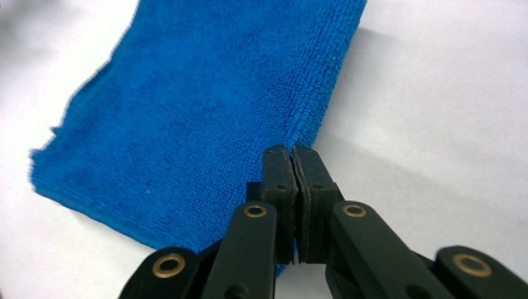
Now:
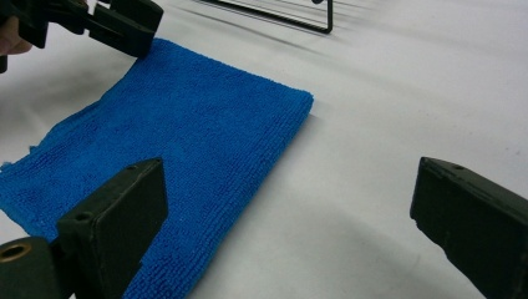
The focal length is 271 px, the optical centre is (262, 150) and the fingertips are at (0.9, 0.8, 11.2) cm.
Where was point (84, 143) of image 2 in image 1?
[111, 111]
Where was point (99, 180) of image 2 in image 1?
[145, 146]
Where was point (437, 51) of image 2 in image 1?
out of view
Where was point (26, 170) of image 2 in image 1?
[60, 152]
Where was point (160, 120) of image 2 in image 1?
[191, 65]
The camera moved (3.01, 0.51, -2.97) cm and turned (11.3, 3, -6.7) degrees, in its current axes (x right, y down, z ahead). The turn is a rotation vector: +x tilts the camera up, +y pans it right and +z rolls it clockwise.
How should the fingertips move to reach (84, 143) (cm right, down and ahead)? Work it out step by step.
Same point in image 1: (111, 111)
Lens distortion: small, but the shift is too small to rely on once the turn is undone
Estimated depth: about 18.9 cm
Right of the camera: about -12.6 cm
Down from the camera: about -0.4 cm
From the fingertips = (right, down, depth) - fingertips = (-12.6, -0.4, 18.9) - (0.9, 0.8, 11.2) = (-13.5, -1.2, 7.7) cm
Between the fingers? no
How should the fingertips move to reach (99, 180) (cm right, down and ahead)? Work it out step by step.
Same point in image 1: (145, 146)
Lens distortion: small
Corrected for the turn = (145, 146) rotated by (-11.3, -3, 6.7) degrees = (124, 185)
Disparity in x = 124 - 99 = 25 px
Pixels from centre = 124 - 262 = -138 px
Depth = (focal length * move right - pixels from centre * move ahead) / disparity = (271 * 3.01 - (-138) * (-2.97)) / 25 = (815.71 - 409.86) / 25 = 405.85 / 25 = 16.2 cm
Right of the camera: about -9.9 cm
Down from the camera: about 1.8 cm
From the fingertips = (right, down, depth) - fingertips = (-9.9, 1.8, 16.2) - (0.9, 0.8, 11.2) = (-10.8, 1.0, 5.0) cm
Between the fingers? no
